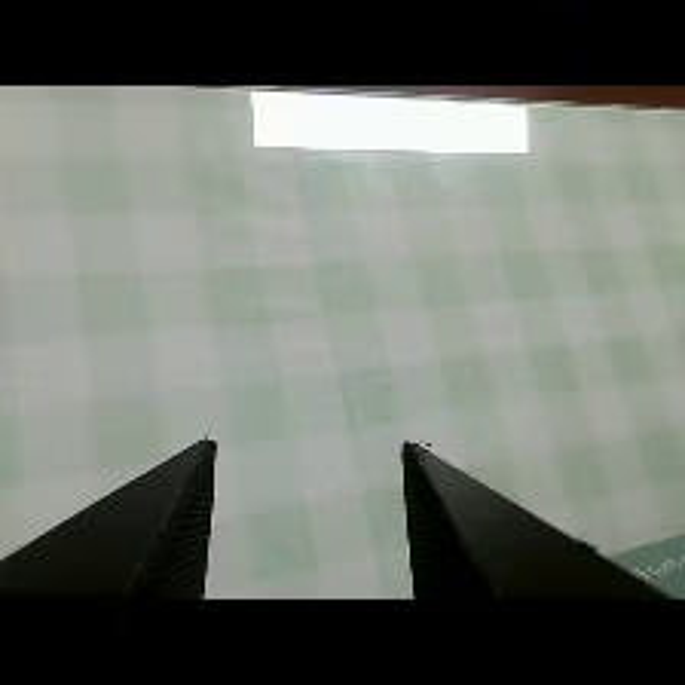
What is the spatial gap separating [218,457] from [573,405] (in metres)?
0.271

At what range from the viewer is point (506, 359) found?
1.745ft

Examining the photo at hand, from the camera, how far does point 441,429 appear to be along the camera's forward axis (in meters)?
0.495

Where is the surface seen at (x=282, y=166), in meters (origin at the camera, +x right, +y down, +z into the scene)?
(-0.025, -0.131, 0.512)

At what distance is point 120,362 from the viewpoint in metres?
0.428

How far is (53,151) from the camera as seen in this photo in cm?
45.3

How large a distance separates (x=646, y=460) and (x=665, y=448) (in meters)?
0.023

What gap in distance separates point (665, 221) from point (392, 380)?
0.321m

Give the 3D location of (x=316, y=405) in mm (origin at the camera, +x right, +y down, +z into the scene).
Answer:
(-2, 32, 466)

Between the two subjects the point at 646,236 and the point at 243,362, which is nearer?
the point at 243,362

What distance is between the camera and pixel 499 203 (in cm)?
57.6

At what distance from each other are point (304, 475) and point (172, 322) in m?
0.123

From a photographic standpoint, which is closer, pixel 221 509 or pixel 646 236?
pixel 221 509

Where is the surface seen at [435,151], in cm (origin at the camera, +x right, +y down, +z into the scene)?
(9.0, -15.7, 56.8)

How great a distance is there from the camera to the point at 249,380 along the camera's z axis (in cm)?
45.4

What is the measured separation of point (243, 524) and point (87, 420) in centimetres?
10.7

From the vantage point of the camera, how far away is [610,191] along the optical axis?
62.6 cm

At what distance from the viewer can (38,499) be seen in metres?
0.389

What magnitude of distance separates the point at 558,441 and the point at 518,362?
0.208ft

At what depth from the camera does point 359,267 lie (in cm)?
51.0
